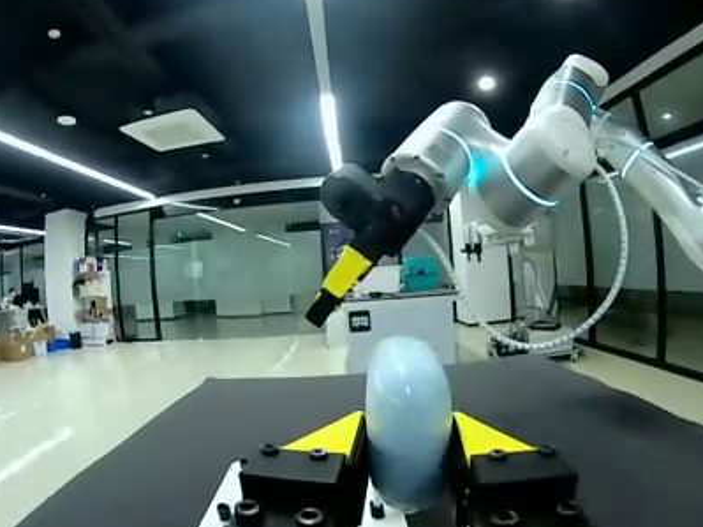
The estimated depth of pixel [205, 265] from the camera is 525 cm.
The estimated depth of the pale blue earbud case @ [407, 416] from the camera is 9 cm.
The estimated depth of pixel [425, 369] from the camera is 10 cm.
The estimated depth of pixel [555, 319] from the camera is 268 cm.
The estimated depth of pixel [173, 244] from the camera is 534 cm.
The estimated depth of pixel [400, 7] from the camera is 218 cm.
